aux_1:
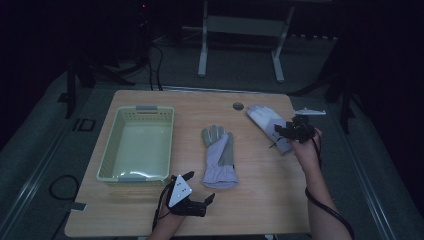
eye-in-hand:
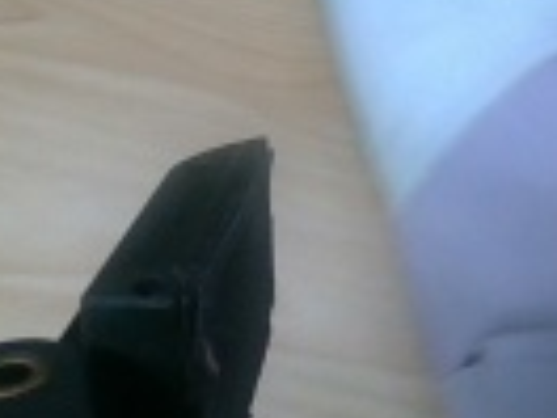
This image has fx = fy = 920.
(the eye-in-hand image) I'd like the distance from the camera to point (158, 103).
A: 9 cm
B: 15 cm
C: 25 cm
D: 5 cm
C

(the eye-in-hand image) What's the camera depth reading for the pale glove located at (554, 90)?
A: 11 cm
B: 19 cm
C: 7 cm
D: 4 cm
B

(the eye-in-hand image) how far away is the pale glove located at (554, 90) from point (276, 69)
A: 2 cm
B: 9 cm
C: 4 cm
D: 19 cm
B

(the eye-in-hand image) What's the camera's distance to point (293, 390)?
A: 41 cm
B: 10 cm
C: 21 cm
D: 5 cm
C

